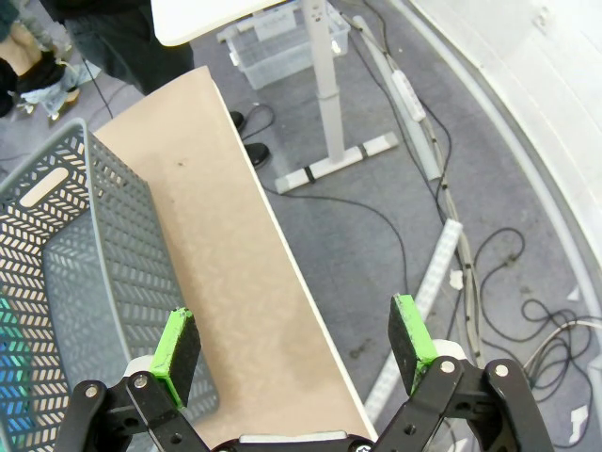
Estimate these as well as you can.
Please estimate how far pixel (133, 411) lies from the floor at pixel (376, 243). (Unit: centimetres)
approximately 118.1 cm
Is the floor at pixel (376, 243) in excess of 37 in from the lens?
yes
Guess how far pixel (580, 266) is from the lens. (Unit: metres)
approximately 1.018 m
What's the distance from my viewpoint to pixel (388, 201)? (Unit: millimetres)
approximately 1251 mm
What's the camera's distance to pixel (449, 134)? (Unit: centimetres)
approximately 127.8 cm
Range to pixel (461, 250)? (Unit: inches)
approximately 45.4 in
